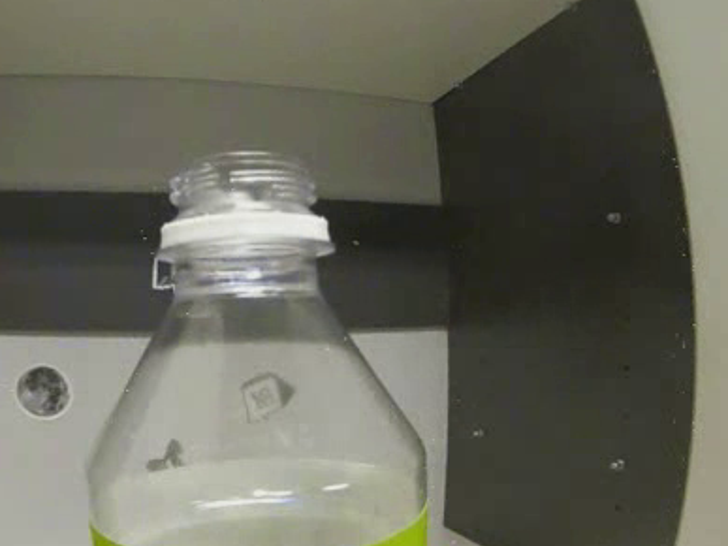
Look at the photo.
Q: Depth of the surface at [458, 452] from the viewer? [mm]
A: About 460 mm.
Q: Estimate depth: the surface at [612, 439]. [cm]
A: About 30.4 cm.
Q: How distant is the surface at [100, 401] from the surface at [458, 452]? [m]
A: About 0.277 m.
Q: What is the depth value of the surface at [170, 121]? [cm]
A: About 41.5 cm.
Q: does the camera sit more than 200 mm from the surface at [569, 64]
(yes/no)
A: Yes.
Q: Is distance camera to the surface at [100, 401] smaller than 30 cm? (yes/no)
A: No.
